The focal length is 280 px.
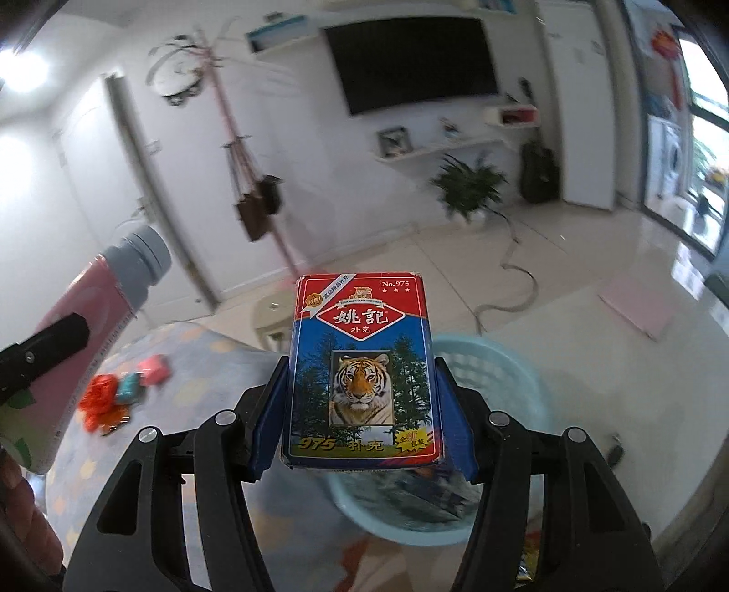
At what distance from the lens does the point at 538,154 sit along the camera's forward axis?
5.304 ft

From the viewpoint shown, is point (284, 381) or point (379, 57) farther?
point (379, 57)

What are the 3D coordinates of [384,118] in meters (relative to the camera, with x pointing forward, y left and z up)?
(1.456, -0.116, 1.071)

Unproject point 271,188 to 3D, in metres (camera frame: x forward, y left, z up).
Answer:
(1.356, 0.493, 0.567)

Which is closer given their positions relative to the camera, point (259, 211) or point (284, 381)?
point (284, 381)

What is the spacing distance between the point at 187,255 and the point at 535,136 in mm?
2707

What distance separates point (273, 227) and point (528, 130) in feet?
6.334

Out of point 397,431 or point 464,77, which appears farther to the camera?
point 464,77

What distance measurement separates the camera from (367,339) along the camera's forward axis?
0.109 m

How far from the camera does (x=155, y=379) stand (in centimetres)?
30.7

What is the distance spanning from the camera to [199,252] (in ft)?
5.610

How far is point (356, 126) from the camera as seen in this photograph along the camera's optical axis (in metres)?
1.461

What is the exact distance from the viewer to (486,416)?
2.93 inches

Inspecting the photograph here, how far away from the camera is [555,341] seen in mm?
560

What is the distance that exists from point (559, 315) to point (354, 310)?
717 millimetres

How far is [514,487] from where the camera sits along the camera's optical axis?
0.150 feet

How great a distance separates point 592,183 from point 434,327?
1.703 metres
